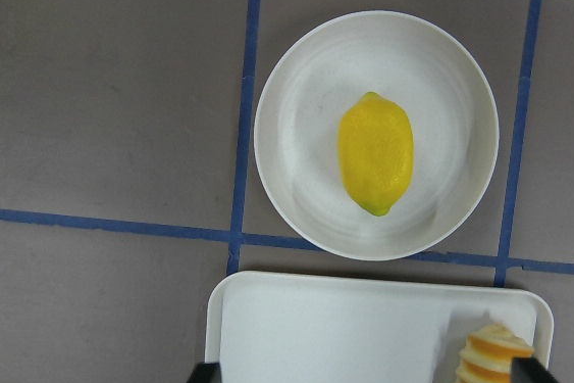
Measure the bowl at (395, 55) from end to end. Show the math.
True size ≈ 20.0 cm
Edges: (376, 10), (376, 259)
Size in the image = 259 − 10 = 249 px
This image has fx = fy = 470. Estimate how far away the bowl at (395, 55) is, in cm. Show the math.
Distance from the camera = focal length × true size / size in the image = 470 × 20.0 / 249 = 37.8 cm
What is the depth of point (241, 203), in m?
0.41
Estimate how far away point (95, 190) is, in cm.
40.1
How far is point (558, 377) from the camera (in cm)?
43.6
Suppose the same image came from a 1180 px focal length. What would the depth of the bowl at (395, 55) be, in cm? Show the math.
Distance from the camera = focal length × true size / size in the image = 1180 × 20.0 / 249 = 94.8 cm
